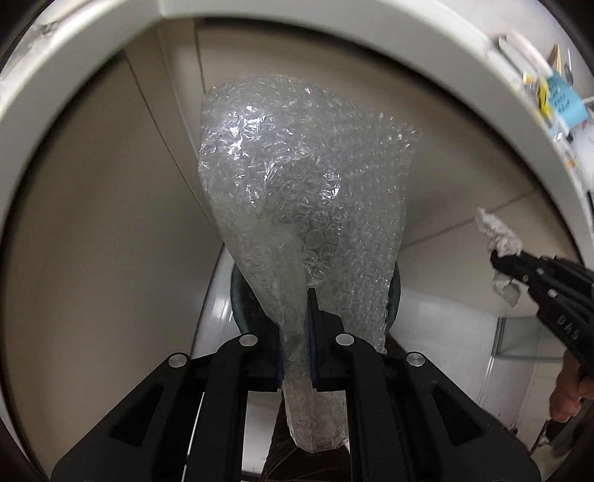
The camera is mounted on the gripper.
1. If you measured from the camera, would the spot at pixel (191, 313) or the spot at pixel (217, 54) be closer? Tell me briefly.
The spot at pixel (217, 54) sits closer.
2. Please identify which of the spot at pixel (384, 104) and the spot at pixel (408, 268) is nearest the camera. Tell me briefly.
That would be the spot at pixel (384, 104).
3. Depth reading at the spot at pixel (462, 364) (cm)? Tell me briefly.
The camera is 74.0 cm from the spot at pixel (462, 364).
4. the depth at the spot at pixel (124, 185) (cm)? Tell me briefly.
Roughly 19.0 cm.
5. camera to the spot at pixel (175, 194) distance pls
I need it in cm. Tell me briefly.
Close to 32.4 cm.
